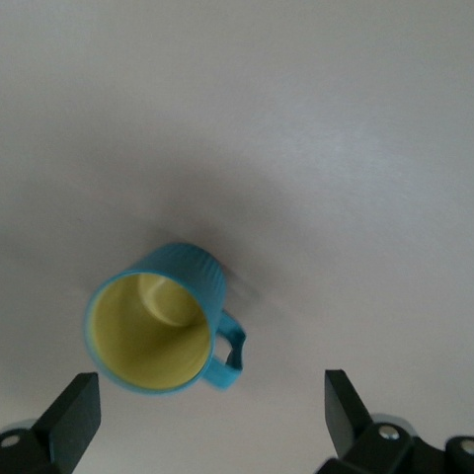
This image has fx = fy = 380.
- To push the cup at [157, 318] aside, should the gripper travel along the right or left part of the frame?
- left
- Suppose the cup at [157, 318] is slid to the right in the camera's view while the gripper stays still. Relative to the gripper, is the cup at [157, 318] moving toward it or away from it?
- toward it
